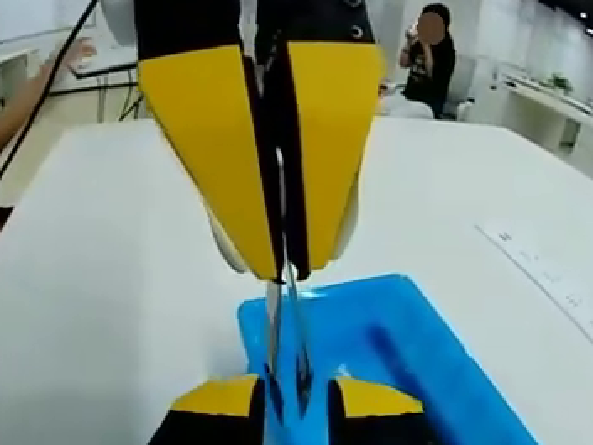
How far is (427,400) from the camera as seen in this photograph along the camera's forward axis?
204mm

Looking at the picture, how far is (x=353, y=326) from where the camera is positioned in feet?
0.825

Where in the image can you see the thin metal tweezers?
(272,318)

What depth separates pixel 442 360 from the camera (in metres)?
0.199

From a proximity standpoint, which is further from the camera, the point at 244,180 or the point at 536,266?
the point at 536,266

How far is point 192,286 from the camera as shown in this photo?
0.283 m

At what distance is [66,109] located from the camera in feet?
9.873

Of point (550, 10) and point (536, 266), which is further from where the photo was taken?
point (550, 10)

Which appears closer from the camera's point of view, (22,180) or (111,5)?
(111,5)

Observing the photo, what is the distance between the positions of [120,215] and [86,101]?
12.534ft

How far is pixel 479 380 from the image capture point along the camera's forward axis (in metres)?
0.169

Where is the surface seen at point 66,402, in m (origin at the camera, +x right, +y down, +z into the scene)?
(-0.149, 0.117, 0.173)

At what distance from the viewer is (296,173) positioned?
6.9 centimetres

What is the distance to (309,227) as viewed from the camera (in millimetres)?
70

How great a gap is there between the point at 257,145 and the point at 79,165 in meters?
0.497

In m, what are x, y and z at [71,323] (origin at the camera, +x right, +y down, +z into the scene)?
(-0.174, 0.078, 0.227)

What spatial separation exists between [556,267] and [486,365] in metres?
0.215

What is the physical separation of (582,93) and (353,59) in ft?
21.447
